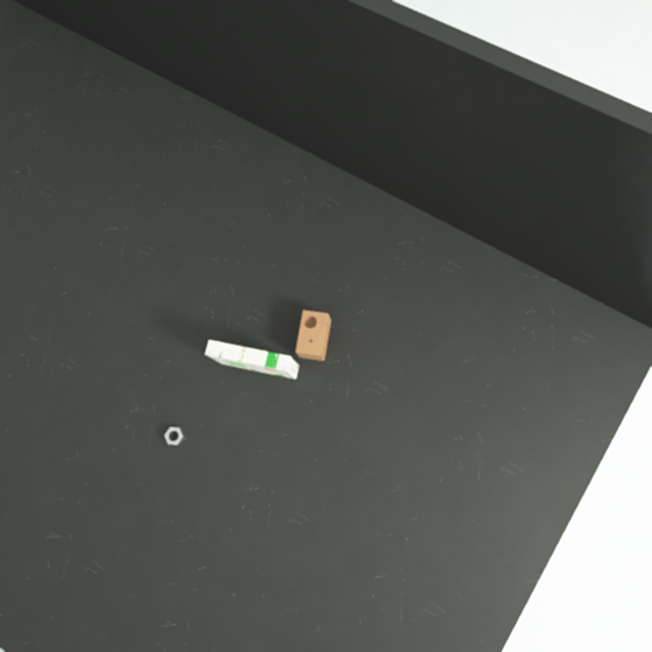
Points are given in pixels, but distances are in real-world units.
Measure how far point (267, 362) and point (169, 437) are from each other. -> 211 millimeters.
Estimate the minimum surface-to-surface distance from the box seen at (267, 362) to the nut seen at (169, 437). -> 118 millimeters.
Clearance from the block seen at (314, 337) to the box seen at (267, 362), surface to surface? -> 13 millimeters.
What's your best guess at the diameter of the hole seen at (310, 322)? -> 20 millimeters.
